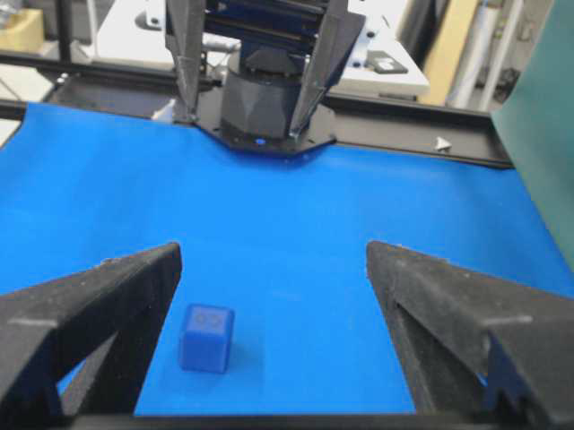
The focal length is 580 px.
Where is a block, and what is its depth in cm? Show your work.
Position in the image: (207, 337)
Endpoints: (202, 372), (210, 306)
Apparent size = √((210 − 202)² + (372 − 306)²) = 66 px
Actual size ≈ 5.5 cm
Depth = focal length × actual size ÷ apparent size = 580 × 5.5 ÷ 66 = 48.3 cm
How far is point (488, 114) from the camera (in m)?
0.947
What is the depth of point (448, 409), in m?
0.115
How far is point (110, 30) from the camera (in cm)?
115.4
